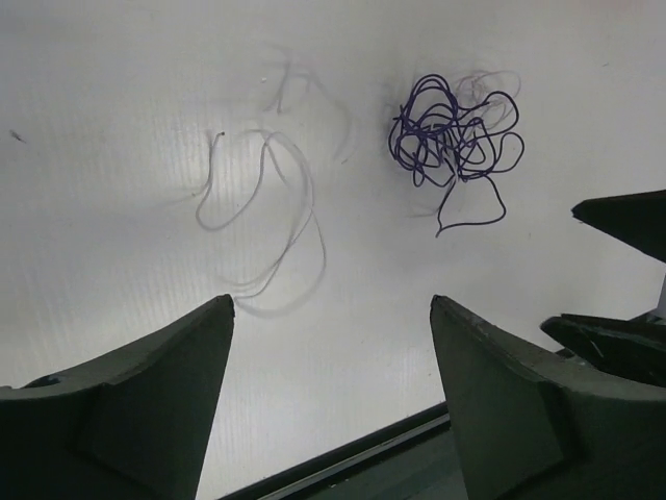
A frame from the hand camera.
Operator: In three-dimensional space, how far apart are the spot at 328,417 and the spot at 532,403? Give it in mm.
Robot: 304 mm.
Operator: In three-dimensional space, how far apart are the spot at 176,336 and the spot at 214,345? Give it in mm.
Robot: 26 mm.
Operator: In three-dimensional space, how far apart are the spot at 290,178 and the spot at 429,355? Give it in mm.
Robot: 229 mm.
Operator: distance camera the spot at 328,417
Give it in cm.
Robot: 35.1 cm.
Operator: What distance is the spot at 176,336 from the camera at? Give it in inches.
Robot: 4.0 in.
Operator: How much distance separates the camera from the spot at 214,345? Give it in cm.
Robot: 12.5 cm.
